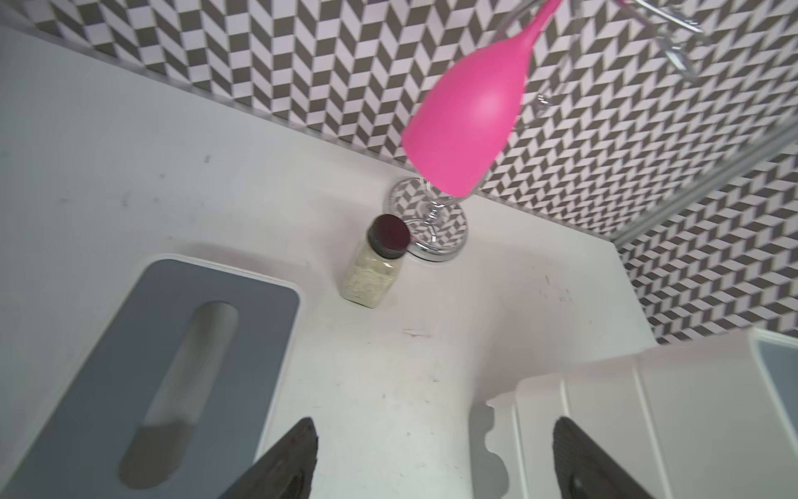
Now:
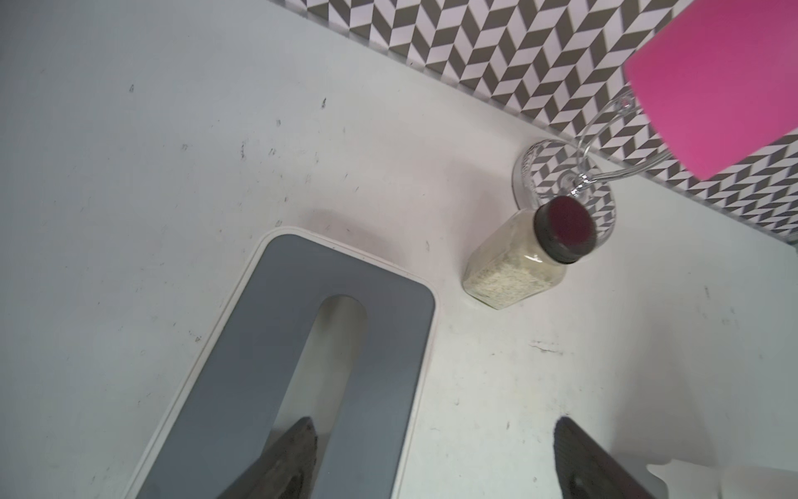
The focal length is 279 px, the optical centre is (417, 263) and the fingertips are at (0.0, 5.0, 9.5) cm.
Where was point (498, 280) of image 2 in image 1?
[358, 281]
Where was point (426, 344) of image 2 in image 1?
[291, 332]
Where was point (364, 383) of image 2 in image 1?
[234, 370]
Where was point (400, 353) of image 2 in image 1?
[269, 338]
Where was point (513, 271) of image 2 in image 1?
[363, 271]
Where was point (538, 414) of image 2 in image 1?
[410, 384]
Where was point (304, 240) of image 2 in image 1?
[180, 263]
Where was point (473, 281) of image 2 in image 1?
[344, 286]
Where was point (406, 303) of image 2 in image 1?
[273, 303]
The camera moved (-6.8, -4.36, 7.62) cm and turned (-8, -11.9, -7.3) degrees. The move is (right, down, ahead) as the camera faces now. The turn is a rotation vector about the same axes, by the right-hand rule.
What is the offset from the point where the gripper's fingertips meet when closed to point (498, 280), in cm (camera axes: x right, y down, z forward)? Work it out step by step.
Same point in image 1: (358, 281)
Lens distortion: small
With the camera's turn undone = (358, 281) rotated by (8, 11.9, 7.3) degrees = (417, 238)
Shift in x = 417 - 498 = -81 px
Pixels from centre = 417 - 417 = 0 px
Depth = (focal length * move right - pixels from centre * move ahead) / shift = (279 * (-6.8) - 0 * 7.62) / (-81) = (-1897.2 - 0) / (-81) = -1897.2 / (-81) = 23.4 cm
Right of the camera = (x - centre x) * depth / focal length = (498 - 417) * 23.4 / 279 = 6.8 cm
Down from the camera = (y - centre y) * depth / focal length = (280 - 263) * 23.4 / 279 = 1.4 cm
From the fingertips = (right, down, depth) - fingertips = (6.8, 1.4, 23.4) - (0.0, 5.0, 9.5) = (6.8, -3.6, 13.9) cm
If I closed now, would that point be between the fingertips? no
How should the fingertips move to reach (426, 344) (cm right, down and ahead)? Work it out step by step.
Same point in image 1: (291, 332)
Lens distortion: small
With the camera's turn undone = (291, 332) rotated by (8, 11.9, 7.3) degrees = (353, 277)
Shift in x = 353 - 426 = -73 px
Pixels from centre = 353 - 417 = -64 px
Depth = (focal length * move right - pixels from centre * move ahead) / shift = (279 * (-6.8) - (-64) * 7.62) / (-73) = (-1897.2 - (-487.68)) / (-73) = -1409.52 / (-73) = 19.3 cm
Right of the camera ~ 0.6 cm
Down from the camera ~ 5.3 cm
From the fingertips = (right, down, depth) - fingertips = (0.6, 5.3, 19.3) - (0.0, 5.0, 9.5) = (0.6, 0.3, 9.8) cm
If I closed now, would that point be between the fingertips? no
